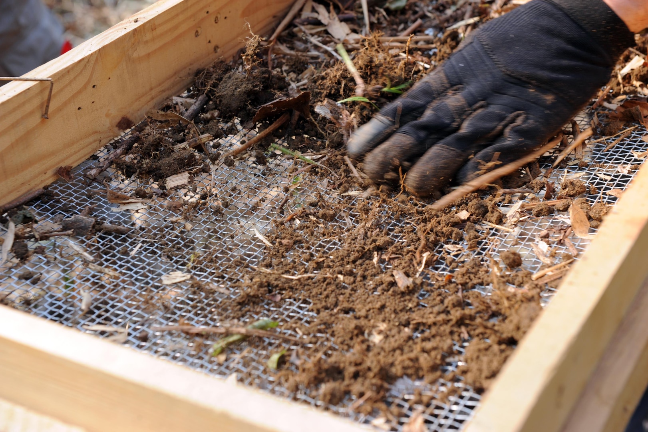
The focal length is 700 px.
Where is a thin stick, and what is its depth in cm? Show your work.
Position in the image: (223, 331)
Endpoints: (152, 327), (299, 340)
Size in pixels = sqrt((299 - 152)**2 + (340 - 327)**2) = 148 px
Physical size ~ 9.6 cm
Distance = focal length * physical size / size in pixels = 700 * 9.6 / 148 = 45.4 cm
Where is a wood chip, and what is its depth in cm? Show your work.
Position in the image: (551, 269)
Endpoints: (531, 278), (573, 259)
Size in pixels = sqrt((573 - 531)**2 + (278 - 259)**2) = 46 px
Physical size ~ 3.2 cm
Distance = focal length * physical size / size in pixels = 700 * 3.2 / 46 = 48.7 cm
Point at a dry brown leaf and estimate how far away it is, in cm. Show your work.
Position in the image: (286, 106)
Endpoints: (254, 115), (310, 101)
Size in pixels = sqrt((310 - 254)**2 + (115 - 101)**2) = 58 px
Physical size ~ 5.1 cm
Distance = focal length * physical size / size in pixels = 700 * 5.1 / 58 = 61.6 cm
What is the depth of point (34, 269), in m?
0.50
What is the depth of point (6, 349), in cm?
39.2
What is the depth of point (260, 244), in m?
0.53
